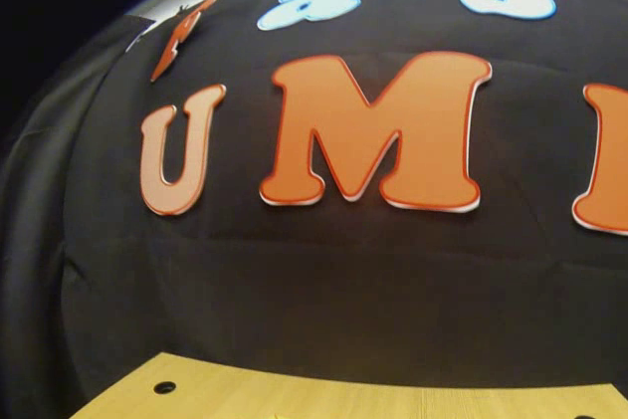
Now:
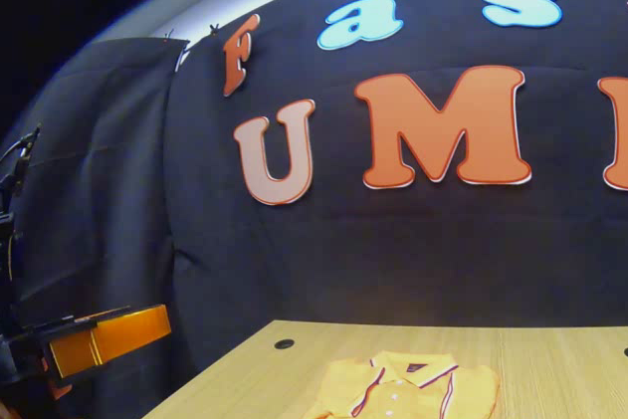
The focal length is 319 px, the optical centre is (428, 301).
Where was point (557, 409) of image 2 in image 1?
out of view
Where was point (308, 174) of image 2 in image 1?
[199, 179]
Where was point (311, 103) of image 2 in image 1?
[222, 89]
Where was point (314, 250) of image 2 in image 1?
[199, 276]
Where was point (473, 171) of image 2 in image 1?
[402, 189]
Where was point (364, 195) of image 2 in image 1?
[264, 212]
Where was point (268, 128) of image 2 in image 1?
[173, 119]
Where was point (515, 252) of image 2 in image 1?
[445, 299]
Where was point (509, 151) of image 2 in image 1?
[454, 166]
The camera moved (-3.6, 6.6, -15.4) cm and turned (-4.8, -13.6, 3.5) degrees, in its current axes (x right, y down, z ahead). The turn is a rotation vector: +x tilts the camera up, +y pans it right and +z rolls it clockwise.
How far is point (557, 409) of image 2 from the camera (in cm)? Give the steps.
In image 1: out of view, so can't triangulate
Depth by eye: about 43.4 cm
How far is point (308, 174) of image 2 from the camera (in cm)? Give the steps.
In image 1: (199, 179)
Lens distortion: too large to triangulate
Depth by eye: about 63.3 cm
